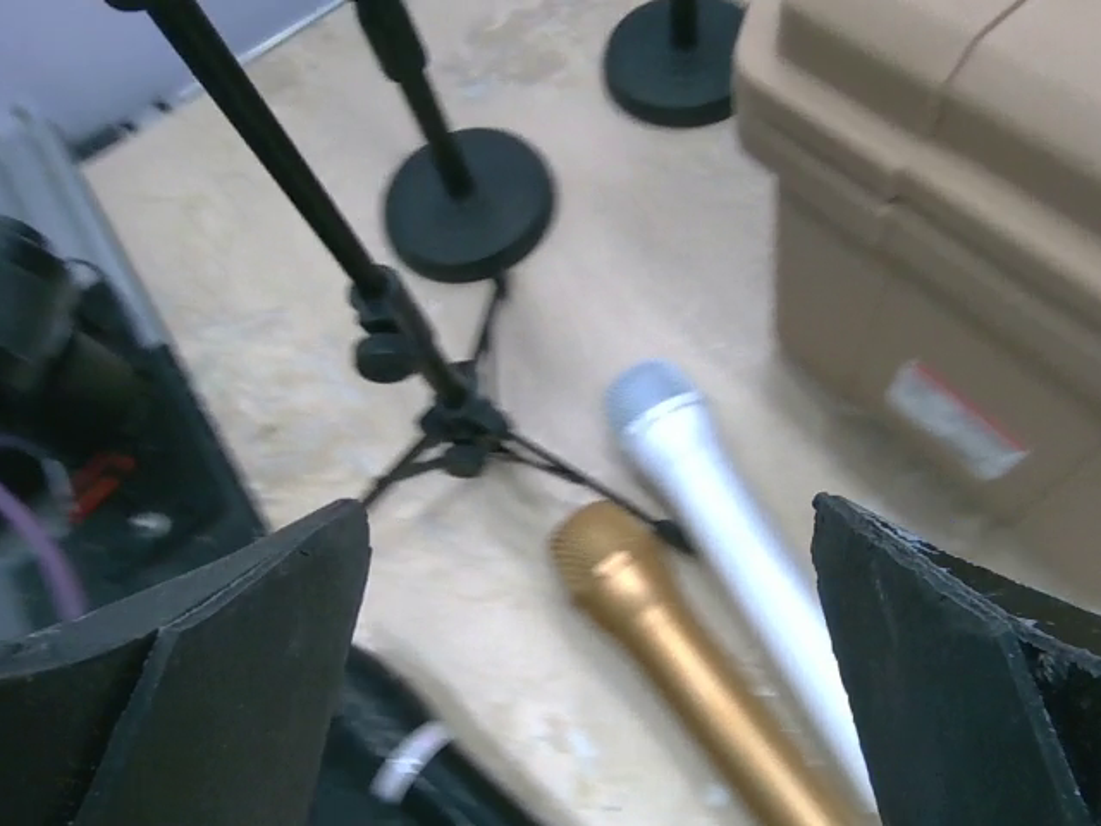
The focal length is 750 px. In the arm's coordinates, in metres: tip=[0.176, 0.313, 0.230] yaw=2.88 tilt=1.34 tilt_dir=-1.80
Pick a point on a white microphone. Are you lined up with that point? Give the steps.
White microphone: pixel (661, 422)
Going straight down, the gripper lands at: (653, 718)
Offset right in the picture ≈ 0.012 m
Offset up in the picture ≈ 0.117 m
Picture right, in the arm's axes = (cos(yaw), sin(yaw)) = (cos(2.88), sin(2.88)) = (-0.966, 0.259)
Picture up, in the arm's axes = (-sin(yaw), cos(yaw)) = (-0.259, -0.966)
Move = offset right × picture right + offset up × picture up = 0.012 × (-0.966, 0.259) + 0.117 × (-0.259, -0.966) = (-0.042, -0.110) m
Target = tip + move = (0.176, 0.313) + (-0.042, -0.110) = (0.134, 0.203) m
Distance to move = √((-0.042)² + (-0.110)²) = 0.118 m
Lined up (within 0.02 m)? 0.118 ≥ 0.02, so no
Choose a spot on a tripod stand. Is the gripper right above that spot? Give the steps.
Tripod stand: pixel (468, 437)
Going straight down, the gripper lands at: (653, 718)
Offset right in the picture ≈ -0.074 m
Offset up in the picture ≈ 0.111 m
Picture right, in the arm's axes = (cos(yaw), sin(yaw)) = (cos(2.88), sin(2.88)) = (-0.966, 0.259)
Picture up, in the arm's axes = (-sin(yaw), cos(yaw)) = (-0.259, -0.966)
Move = offset right × picture right + offset up × picture up = -0.074 × (-0.966, 0.259) + 0.111 × (-0.259, -0.966) = (0.043, -0.126) m
Target = tip + move = (0.176, 0.313) + (0.043, -0.126) = (0.219, 0.187) m
Distance to move = √(0.043² + (-0.126)²) = 0.133 m
Lined up (within 0.02 m)? 0.133 ≥ 0.02, so no
